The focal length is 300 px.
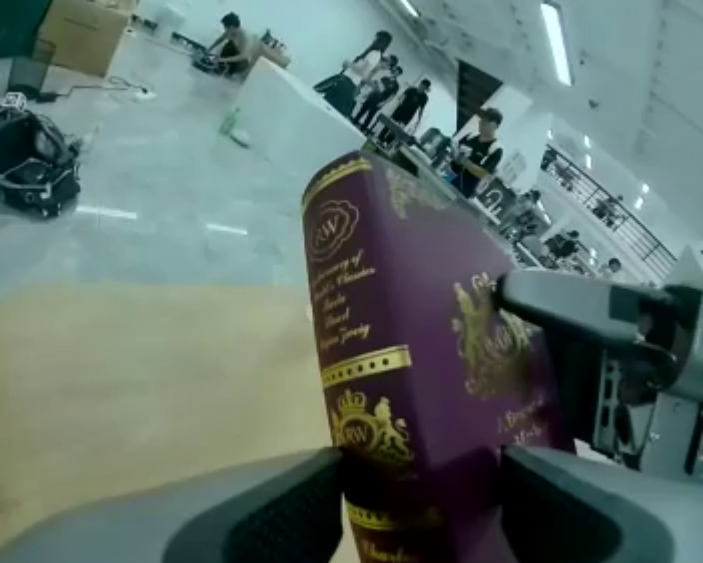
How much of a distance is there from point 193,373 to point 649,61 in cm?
350.1

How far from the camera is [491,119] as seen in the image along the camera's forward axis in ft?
7.256

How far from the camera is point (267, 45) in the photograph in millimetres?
4088

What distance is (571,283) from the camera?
5.20 inches

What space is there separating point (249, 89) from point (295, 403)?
324.9 cm

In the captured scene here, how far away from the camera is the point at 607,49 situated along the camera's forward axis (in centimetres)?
188.3

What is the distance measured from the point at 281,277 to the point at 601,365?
1381mm

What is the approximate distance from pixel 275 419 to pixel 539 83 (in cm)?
524.5

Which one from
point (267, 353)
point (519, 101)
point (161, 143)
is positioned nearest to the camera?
point (267, 353)

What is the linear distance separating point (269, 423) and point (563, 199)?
575.2 centimetres

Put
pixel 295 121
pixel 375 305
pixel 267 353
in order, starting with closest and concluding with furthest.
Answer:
pixel 375 305
pixel 267 353
pixel 295 121

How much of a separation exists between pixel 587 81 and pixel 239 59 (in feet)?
14.740

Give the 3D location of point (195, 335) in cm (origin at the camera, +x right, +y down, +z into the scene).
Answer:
(-21.5, 7.0, 40.1)

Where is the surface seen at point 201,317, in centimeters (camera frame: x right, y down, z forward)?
(-21.9, 4.9, 43.0)

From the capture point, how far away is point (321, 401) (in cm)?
43.7

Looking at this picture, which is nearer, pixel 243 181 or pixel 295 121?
pixel 243 181

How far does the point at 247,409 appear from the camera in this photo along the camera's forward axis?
1.195 ft

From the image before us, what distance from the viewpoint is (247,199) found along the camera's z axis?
5.831 feet

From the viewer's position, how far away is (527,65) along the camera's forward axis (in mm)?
3397

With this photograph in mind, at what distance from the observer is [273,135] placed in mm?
2378

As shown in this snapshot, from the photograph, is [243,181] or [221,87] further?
[221,87]

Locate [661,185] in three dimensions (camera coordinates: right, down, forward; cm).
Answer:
(397.9, -141.5, 260.0)

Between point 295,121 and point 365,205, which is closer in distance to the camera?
point 365,205
